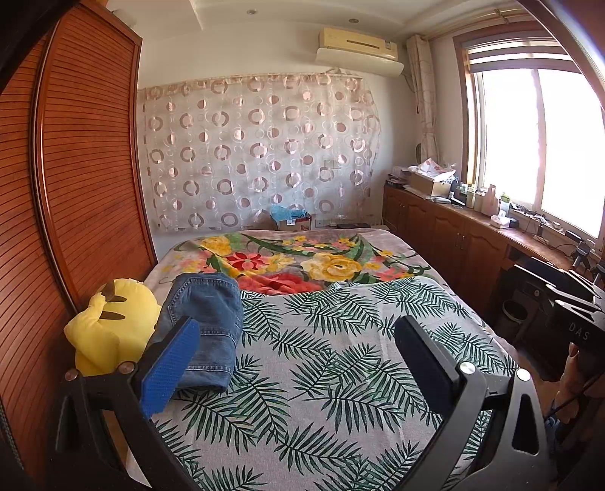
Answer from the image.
(1) Say the depth of the spot at (388, 430).
Solution: Close to 0.2 metres.
(2) distance from the spot at (259, 138) to the spot at (290, 325)?
Solution: They're about 1.9 metres apart.
(3) Is the gap between the camera and the spot at (235, 208) smaller than 5 metres? (yes/no)
Solution: yes
